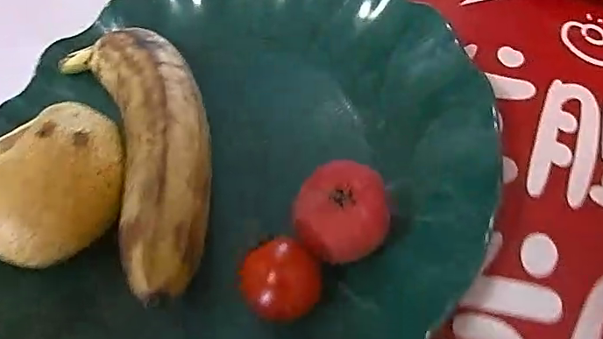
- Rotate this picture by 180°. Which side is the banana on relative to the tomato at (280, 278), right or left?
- right
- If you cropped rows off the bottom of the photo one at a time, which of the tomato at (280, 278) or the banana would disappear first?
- the tomato
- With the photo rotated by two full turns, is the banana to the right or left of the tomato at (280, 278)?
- left
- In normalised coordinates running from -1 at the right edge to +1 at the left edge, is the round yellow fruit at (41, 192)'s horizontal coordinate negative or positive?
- positive
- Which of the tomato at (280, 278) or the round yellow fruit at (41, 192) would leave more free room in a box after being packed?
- the tomato
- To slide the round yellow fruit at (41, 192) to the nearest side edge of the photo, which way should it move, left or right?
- left
